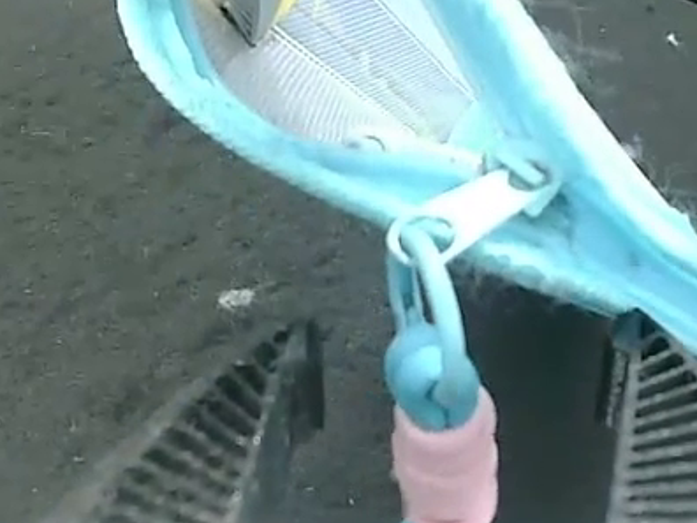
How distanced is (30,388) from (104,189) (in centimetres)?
8.8

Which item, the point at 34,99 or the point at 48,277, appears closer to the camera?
the point at 48,277

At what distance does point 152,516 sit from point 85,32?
0.335 m

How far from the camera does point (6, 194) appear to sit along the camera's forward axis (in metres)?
0.305

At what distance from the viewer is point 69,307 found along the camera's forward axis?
0.267 metres

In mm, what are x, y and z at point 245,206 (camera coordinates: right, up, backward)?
(-38, 20, -296)

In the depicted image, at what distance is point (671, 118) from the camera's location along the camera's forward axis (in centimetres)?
32.5

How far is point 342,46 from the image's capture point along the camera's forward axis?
17.9 centimetres

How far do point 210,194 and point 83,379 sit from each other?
0.282ft

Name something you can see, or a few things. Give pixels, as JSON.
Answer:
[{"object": "pink bead", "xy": [446, 464]}]

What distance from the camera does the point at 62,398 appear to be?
0.795ft

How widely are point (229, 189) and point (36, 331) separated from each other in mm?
84

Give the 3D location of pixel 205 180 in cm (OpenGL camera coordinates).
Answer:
(-5.4, 3.1, -30.7)

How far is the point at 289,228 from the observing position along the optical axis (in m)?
0.288

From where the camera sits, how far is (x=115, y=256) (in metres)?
0.281

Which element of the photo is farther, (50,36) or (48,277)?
(50,36)

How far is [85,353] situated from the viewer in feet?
0.832
